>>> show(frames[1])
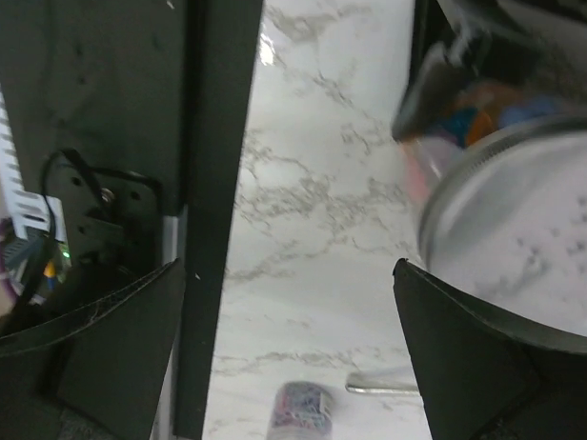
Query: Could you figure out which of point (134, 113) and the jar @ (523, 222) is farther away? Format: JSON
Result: {"estimate": "point (134, 113)"}
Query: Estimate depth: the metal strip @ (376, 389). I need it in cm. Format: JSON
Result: {"estimate_cm": 33.9}
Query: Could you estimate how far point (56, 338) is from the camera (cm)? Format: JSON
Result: {"estimate_cm": 7.6}
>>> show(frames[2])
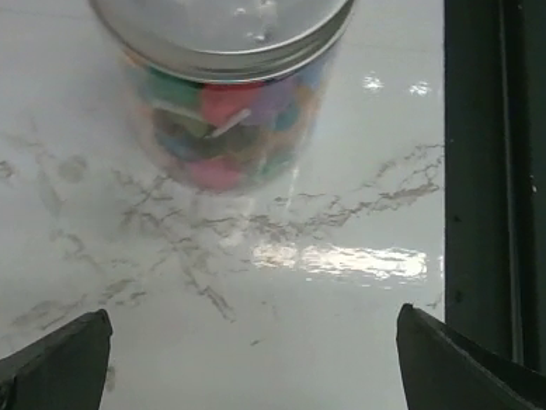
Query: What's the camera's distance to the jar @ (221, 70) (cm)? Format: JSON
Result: {"estimate_cm": 15.9}
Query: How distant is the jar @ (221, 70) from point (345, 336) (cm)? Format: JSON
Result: {"estimate_cm": 12.5}
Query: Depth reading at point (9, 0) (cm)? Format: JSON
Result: {"estimate_cm": 27.3}
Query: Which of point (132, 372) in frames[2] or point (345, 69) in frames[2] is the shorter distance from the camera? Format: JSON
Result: {"estimate": "point (132, 372) in frames[2]"}
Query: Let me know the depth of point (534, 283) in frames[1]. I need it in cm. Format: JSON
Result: {"estimate_cm": 13.7}
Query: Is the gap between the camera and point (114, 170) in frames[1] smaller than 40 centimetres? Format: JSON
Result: {"estimate": true}
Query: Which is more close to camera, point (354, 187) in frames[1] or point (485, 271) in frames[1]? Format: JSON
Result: {"estimate": "point (485, 271) in frames[1]"}
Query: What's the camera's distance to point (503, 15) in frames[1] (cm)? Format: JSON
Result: {"estimate_cm": 10.4}
